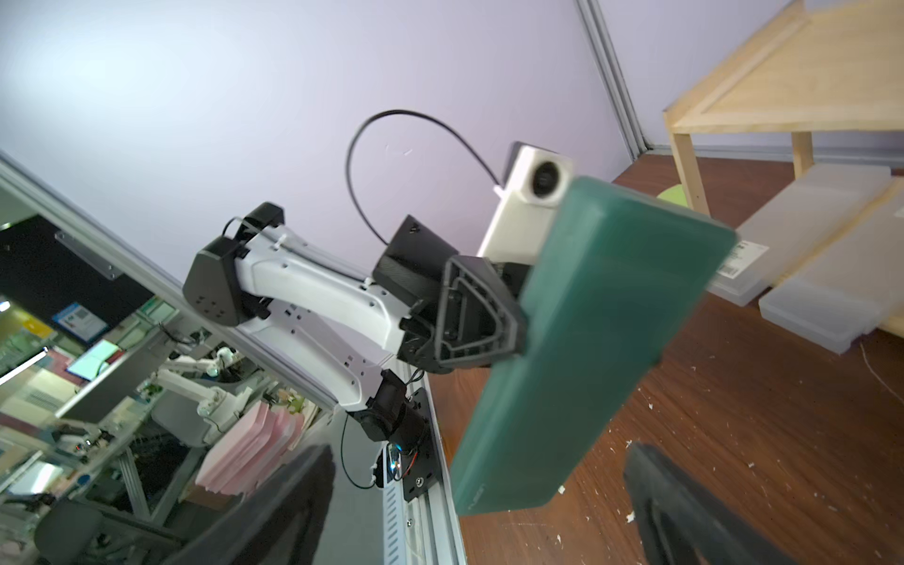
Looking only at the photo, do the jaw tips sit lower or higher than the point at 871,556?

higher

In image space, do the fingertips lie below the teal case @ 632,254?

yes

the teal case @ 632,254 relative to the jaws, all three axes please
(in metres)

right 0.064 m, up 0.043 m and forward 0.052 m

